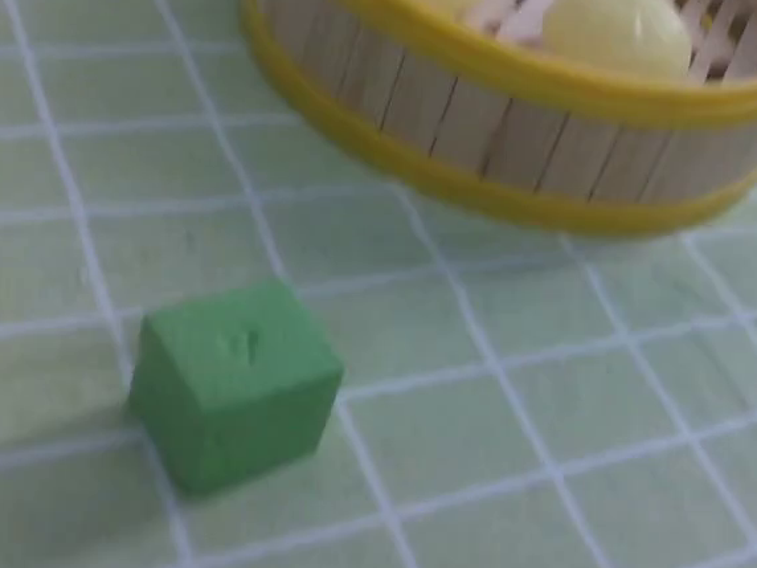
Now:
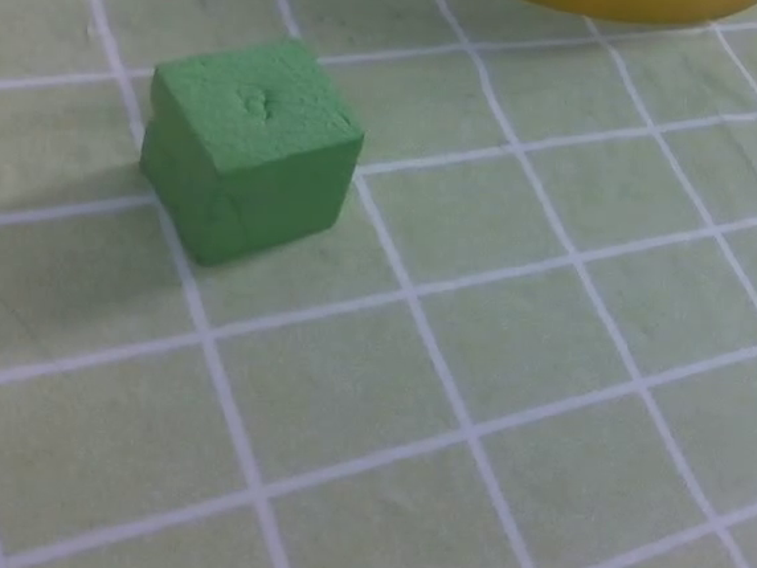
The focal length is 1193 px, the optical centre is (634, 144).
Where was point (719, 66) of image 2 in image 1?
[689, 275]
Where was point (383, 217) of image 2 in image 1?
[363, 441]
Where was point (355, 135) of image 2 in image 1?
[335, 367]
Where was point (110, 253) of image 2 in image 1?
[96, 491]
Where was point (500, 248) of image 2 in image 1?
[479, 465]
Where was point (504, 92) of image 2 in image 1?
[481, 310]
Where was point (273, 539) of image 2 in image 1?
out of view
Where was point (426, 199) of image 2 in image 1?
[405, 420]
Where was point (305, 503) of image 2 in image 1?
out of view
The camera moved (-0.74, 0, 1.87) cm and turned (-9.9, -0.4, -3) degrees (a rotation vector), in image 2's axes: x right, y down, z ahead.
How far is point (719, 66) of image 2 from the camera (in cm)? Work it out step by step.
In image 1: (689, 275)
Lens distortion: small
Corrected for the turn = (689, 275) rotated by (9.9, 0.4, 3) degrees = (696, 71)
Parallax in x = 696 - 719 = -23 px
Pixels from centre = 696 - 634 = 62 px
Depth = (focal length * move right - pixels from centre * move ahead) / parallax = (1193 * (-0.74) - 62 * 1.87) / (-23) = (-882.82 - 115.94) / (-23) = -998.76 / (-23) = 43.4 cm
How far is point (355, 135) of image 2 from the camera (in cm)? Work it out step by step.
In image 1: (335, 367)
Lens distortion: small
Corrected for the turn = (335, 367) rotated by (9.9, 0.4, 3) degrees = (343, 143)
Parallax in x = 343 - 355 = -12 px
Pixels from centre = 343 - 634 = -291 px
Depth = (focal length * move right - pixels from centre * move ahead) / parallax = (1193 * (-0.74) - (-291) * 1.87) / (-12) = (-882.82 - (-544.17)) / (-12) = -338.65 / (-12) = 28.2 cm
